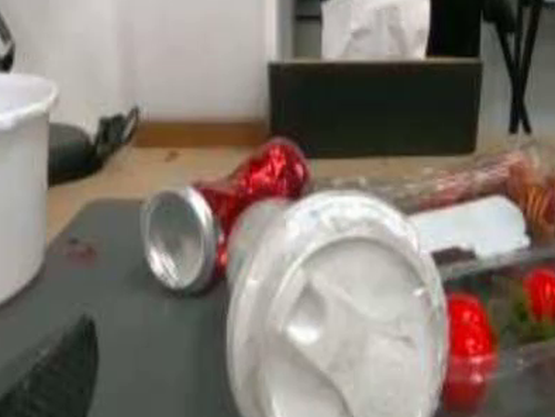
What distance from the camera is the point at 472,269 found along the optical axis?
15.77 inches

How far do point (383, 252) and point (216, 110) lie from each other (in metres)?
0.614

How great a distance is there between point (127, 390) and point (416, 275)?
0.171m

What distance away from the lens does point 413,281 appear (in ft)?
0.885

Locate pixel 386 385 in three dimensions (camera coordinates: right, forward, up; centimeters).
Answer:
(4.3, 26.8, -5.3)

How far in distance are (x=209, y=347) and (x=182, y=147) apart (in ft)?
1.464

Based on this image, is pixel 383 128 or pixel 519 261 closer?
pixel 519 261

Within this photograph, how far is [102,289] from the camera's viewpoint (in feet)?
1.532

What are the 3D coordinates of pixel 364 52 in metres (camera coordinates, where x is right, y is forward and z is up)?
(0.099, 0.784, 0.132)

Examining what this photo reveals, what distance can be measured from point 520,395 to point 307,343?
13.0cm

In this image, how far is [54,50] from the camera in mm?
861

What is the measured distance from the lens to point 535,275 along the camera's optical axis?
0.391 metres

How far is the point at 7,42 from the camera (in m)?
0.724

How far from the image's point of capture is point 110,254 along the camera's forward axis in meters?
0.522

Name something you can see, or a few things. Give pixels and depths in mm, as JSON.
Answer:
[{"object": "cup", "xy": [334, 352], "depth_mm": 261}]

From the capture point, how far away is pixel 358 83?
29.19 inches
